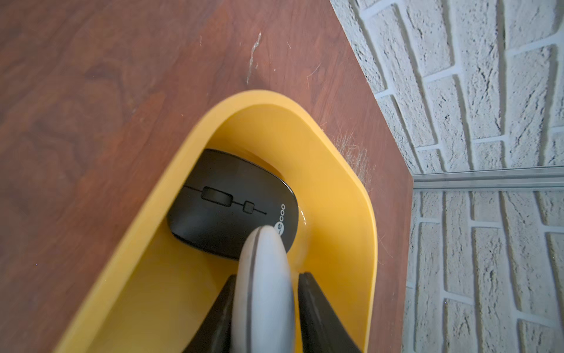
### Which ways, and how much each, should the gripper shift so its fingertips land on the black mouse at (232,197)?
Shift 0.024 m to the left, 0.025 m up and 0.033 m forward.

